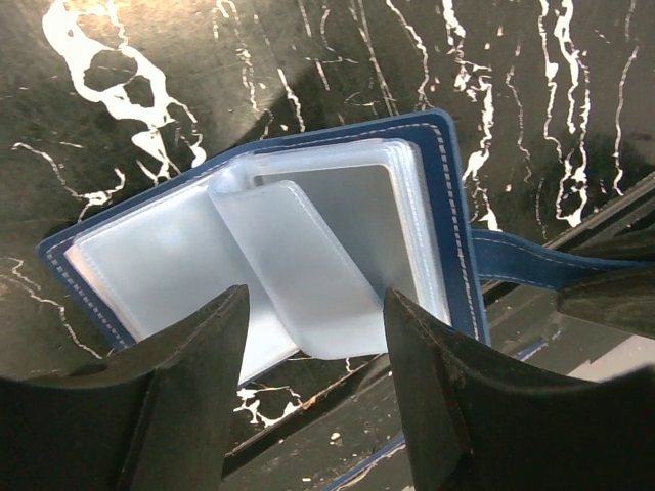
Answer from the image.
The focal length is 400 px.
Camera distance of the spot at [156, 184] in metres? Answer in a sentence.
The spot at [156, 184] is at a depth of 0.148 m.
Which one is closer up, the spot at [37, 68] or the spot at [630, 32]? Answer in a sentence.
Checking the spot at [37, 68] against the spot at [630, 32], the one with less depth is the spot at [37, 68].
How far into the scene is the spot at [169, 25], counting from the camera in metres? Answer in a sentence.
Along the camera's viewing axis, the spot at [169, 25] is 0.130 m out.
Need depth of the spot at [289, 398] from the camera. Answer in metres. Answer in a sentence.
The depth of the spot at [289, 398] is 0.216 m.
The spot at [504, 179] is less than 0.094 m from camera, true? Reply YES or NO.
NO
